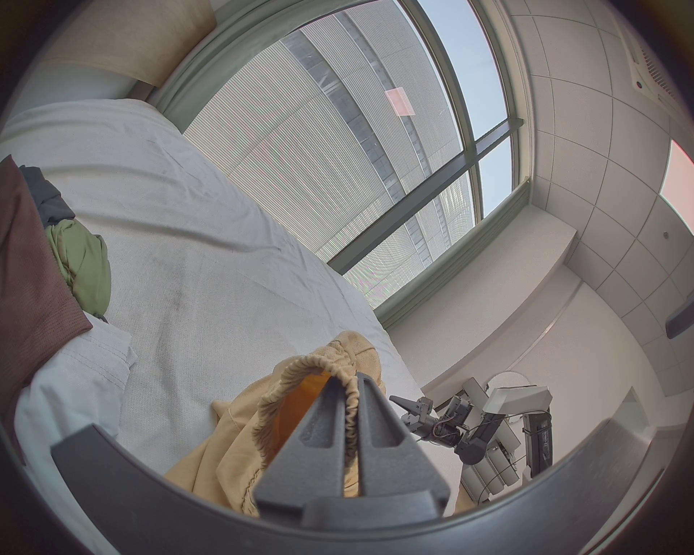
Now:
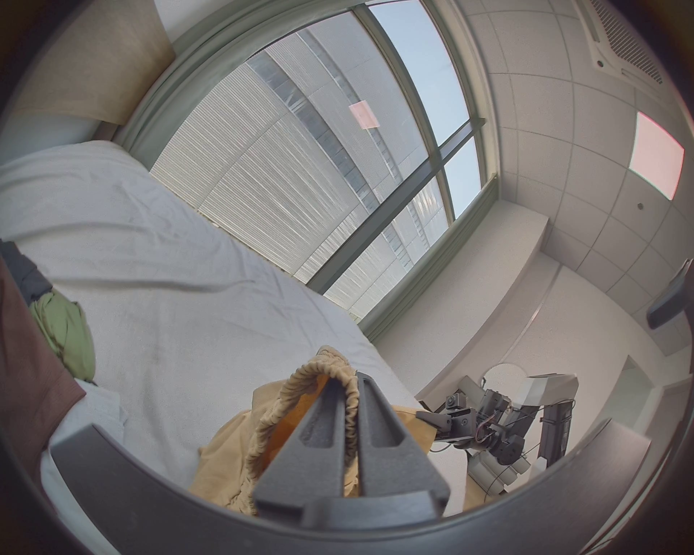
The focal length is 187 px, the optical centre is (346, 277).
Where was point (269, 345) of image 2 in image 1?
[291, 312]
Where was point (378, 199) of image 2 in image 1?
[405, 190]
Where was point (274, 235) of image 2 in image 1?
[299, 213]
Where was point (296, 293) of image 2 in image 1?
[318, 268]
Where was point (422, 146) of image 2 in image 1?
[456, 139]
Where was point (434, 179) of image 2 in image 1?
[465, 174]
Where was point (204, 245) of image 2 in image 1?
[233, 211]
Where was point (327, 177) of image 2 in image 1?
[357, 161]
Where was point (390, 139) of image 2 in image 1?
[422, 130]
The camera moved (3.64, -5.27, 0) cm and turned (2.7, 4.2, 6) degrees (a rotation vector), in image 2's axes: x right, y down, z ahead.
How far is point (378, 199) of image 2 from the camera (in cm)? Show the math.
In image 1: (405, 190)
Lens distortion: too large to triangulate
Depth ≈ 145.6 cm
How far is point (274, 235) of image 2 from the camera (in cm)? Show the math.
In image 1: (299, 213)
Lens distortion: small
With the camera's turn undone = (299, 213) rotated by (-2.7, -4.2, -6) degrees = (279, 227)
Shift in y = 227 − 235 = -8 px, too small to triangulate
Depth ≈ 115.7 cm
